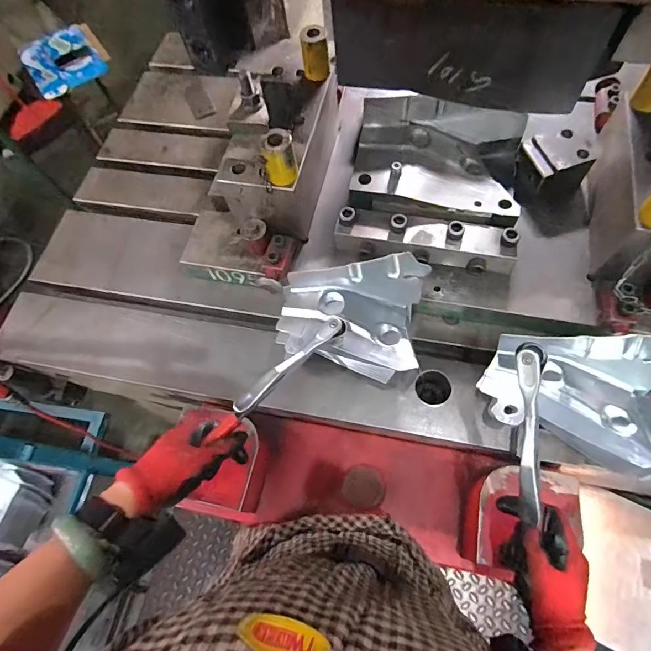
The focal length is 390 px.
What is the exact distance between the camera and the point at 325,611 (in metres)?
0.222

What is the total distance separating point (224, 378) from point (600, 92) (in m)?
0.782

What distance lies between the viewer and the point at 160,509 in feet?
1.270

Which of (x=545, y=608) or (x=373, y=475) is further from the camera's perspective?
(x=373, y=475)

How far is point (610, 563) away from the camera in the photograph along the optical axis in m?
0.649

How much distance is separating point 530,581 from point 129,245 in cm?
73.6

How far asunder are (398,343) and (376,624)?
1.057 ft

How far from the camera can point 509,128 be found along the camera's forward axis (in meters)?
0.605

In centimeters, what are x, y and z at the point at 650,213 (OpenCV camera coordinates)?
(38.0, -13.1, 44.8)

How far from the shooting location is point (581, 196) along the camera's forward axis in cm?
60.7

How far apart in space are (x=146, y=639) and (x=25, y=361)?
1.875 ft

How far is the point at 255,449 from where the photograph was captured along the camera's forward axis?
1.699 ft

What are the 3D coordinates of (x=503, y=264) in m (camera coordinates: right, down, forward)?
(0.256, -0.085, 0.557)

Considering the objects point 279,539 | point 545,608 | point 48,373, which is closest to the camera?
point 545,608

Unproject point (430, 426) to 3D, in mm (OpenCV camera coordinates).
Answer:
(144, 139, 527)

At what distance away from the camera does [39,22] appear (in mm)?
2119

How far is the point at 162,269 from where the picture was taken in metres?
0.671

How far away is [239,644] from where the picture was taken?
0.191m

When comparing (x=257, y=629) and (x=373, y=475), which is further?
(x=373, y=475)

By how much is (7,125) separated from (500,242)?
83.22 inches

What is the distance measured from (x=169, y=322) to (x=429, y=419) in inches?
15.89

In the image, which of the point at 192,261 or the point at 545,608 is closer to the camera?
the point at 545,608

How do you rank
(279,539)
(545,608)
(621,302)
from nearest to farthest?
(545,608) → (279,539) → (621,302)
